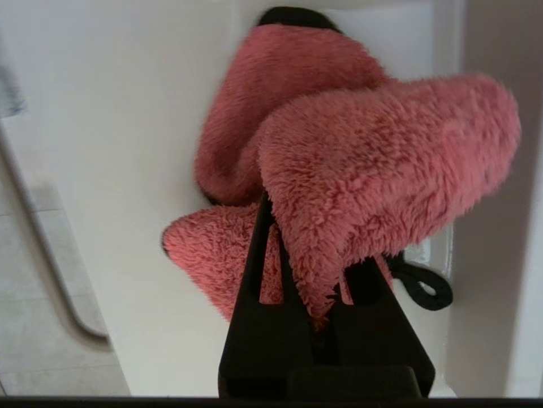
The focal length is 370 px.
What distance is point (471,253) from the camera at?
[A] 5.4 cm [B] 2.9 cm [C] 18.4 cm [D] 9.9 cm
-> C
What distance is point (119,72) from the camera at?
[A] 10.7 cm [B] 18.1 cm
-> B
What distance is point (445,360) from the camera at?
[A] 10.3 cm [B] 49.0 cm [C] 22.4 cm
-> C
What distance is point (531,363) from the camera at?
[A] 28.3 cm [B] 46.8 cm [C] 77.4 cm [D] 17.1 cm
-> D
